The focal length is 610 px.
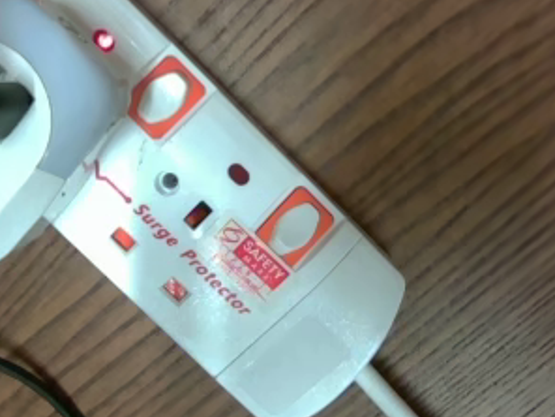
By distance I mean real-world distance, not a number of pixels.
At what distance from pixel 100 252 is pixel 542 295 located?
0.15 metres

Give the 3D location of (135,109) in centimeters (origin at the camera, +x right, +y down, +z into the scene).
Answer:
(-4.1, -2.8, 17.5)

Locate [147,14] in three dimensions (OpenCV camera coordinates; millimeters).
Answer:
(-42, -62, 196)

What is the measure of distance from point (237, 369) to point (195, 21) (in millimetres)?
111

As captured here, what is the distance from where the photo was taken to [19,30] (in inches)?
5.49

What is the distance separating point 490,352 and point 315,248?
0.08 meters

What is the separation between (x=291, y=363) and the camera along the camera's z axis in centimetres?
18.8

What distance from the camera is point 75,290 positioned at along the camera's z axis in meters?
0.21

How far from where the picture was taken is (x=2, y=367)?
215mm

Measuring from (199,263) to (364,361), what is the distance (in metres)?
0.06

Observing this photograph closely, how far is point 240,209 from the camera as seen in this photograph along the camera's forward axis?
0.18 metres

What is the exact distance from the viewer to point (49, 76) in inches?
5.48

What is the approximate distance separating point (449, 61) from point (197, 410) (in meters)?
0.15

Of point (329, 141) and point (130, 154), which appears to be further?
point (329, 141)

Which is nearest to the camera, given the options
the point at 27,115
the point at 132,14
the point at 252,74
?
the point at 27,115

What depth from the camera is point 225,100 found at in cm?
18.2

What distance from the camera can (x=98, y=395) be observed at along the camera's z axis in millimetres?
221

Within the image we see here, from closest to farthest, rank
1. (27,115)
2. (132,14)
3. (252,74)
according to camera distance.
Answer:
(27,115), (132,14), (252,74)

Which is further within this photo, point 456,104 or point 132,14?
point 456,104

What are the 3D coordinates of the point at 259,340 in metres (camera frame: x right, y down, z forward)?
(-0.006, 0.041, 0.187)

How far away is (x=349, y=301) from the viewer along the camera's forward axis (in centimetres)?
18.4

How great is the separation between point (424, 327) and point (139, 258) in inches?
3.95

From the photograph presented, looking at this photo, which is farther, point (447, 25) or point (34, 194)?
point (447, 25)
